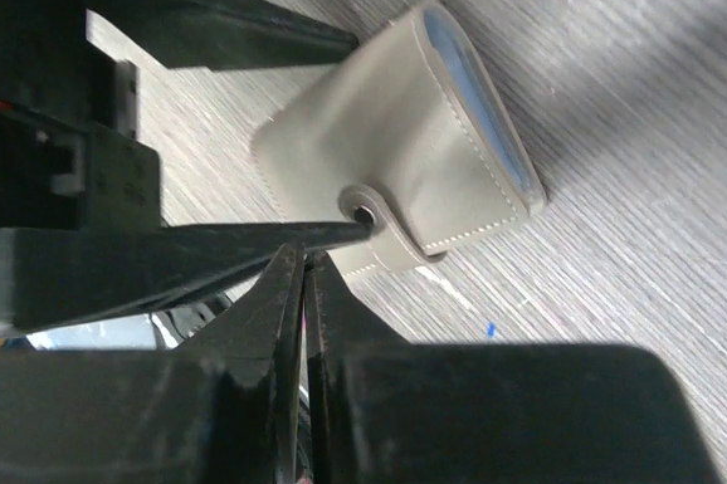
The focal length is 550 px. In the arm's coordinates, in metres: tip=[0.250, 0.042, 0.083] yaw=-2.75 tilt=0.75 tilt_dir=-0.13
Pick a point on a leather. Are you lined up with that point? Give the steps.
Leather: pixel (391, 140)
Going straight down, the gripper lands at: (398, 189)
Offset right in the picture ~ -0.005 m
Offset up in the picture ~ 0.016 m
Picture right, in the arm's axes = (cos(yaw), sin(yaw)) = (cos(-2.75), sin(-2.75)) = (-0.924, -0.382)
Picture up, in the arm's axes = (-sin(yaw), cos(yaw)) = (0.382, -0.924)
Move = offset right * picture right + offset up * picture up = -0.005 * (-0.924, -0.382) + 0.016 * (0.382, -0.924) = (0.011, -0.013) m
Target = tip + move = (0.250, 0.042) + (0.011, -0.013) = (0.261, 0.029) m
Length of the move = sqrt(0.011**2 + (-0.013)**2) = 0.017 m
Lined up (within 0.02 m)? 0.017 < 0.02, so yes
